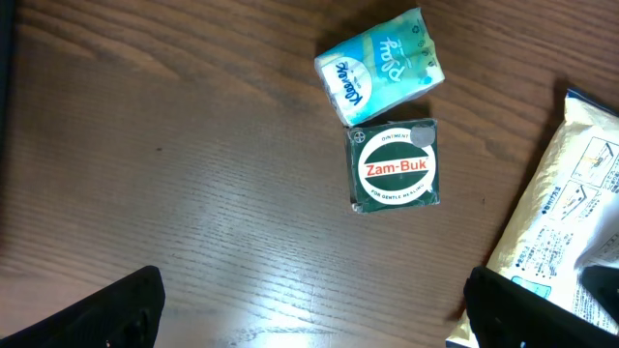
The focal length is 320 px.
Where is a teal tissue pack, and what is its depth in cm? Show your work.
Pixel: (379, 69)
Endpoints: (328, 93), (433, 44)
Size in pixels = √((433 - 328)² + (93 - 44)²) = 116 px
True size ≈ 7.6 cm
Depth = focal length × true size / size in pixels = 320 × 7.6 / 116 = 21.0 cm
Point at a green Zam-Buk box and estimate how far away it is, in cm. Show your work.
Pixel: (392, 153)
Endpoints: (349, 171), (437, 161)
Size in pixels = √((437 - 349)² + (171 - 161)²) = 89 px
True size ≈ 6.3 cm
Depth = focal length × true size / size in pixels = 320 × 6.3 / 89 = 22.7 cm
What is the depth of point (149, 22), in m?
0.221
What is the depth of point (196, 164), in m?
0.243
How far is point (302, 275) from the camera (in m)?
0.264
